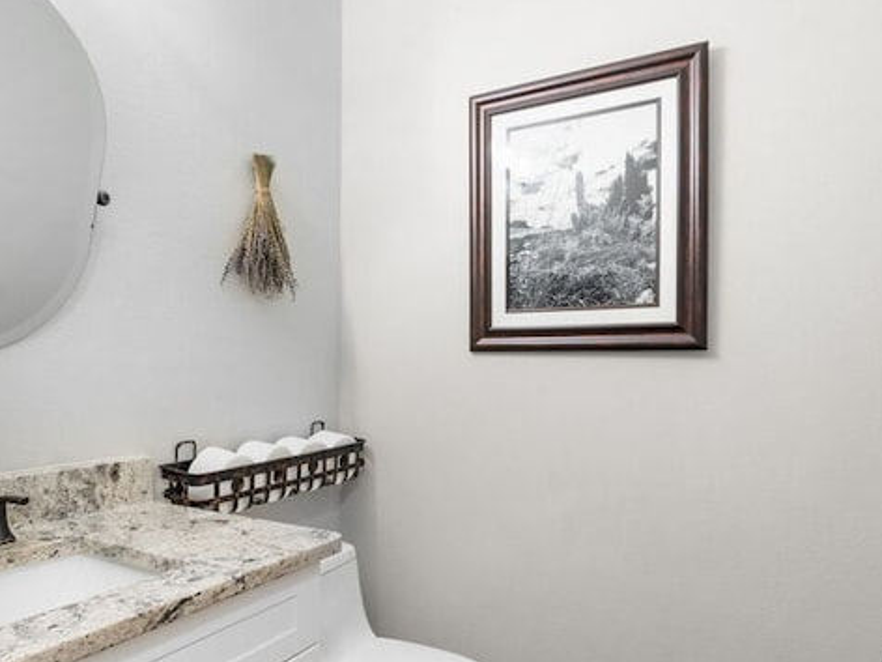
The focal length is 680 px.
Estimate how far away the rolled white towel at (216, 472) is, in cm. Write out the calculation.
Endpoints: (212, 446), (212, 503)
Physical size ≈ 13.5 cm
Size in pixels = 503 - 446 = 57 px
Distance from the camera = focal length × physical size / size in pixels = 680 × 13.5 / 57 = 161.1 cm
